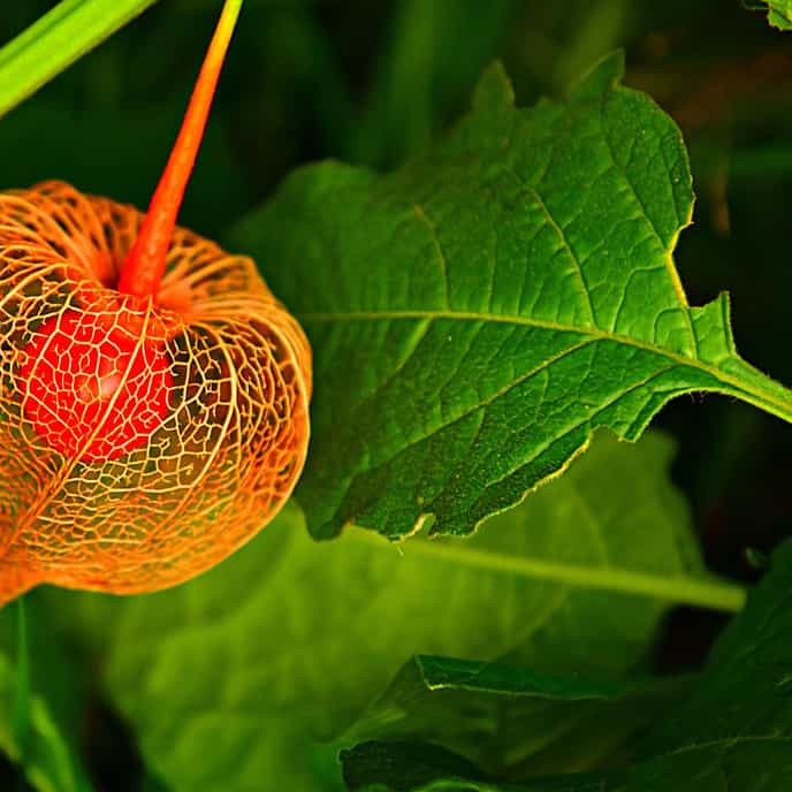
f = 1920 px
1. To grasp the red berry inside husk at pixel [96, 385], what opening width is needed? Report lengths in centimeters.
1.5 centimeters
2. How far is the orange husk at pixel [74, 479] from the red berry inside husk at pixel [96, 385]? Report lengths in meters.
0.010 meters
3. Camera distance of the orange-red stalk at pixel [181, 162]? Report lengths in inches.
7.2 inches
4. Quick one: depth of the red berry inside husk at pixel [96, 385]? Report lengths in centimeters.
18.2 centimeters
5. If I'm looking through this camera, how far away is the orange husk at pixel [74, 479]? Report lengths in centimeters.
18.5 centimeters
